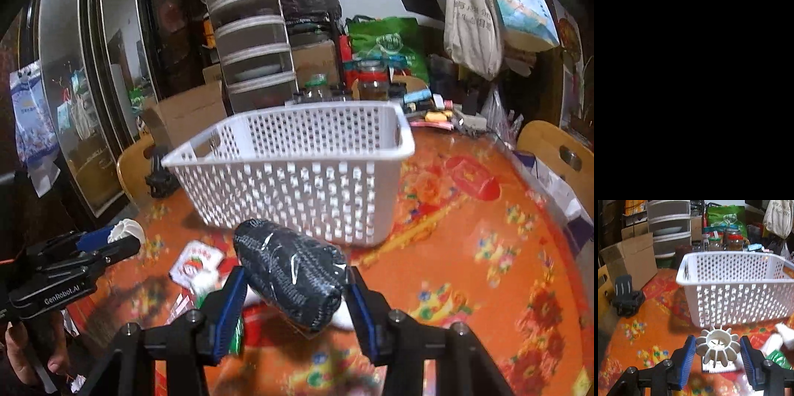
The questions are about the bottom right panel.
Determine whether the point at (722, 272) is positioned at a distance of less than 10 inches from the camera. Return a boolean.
False

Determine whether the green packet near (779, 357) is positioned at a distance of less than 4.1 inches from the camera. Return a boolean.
False

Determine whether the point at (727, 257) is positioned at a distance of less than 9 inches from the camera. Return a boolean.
False

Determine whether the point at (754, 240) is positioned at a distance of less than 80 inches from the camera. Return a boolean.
True

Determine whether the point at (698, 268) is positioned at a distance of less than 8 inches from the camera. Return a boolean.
False

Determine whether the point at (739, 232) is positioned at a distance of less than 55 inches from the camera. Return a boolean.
True

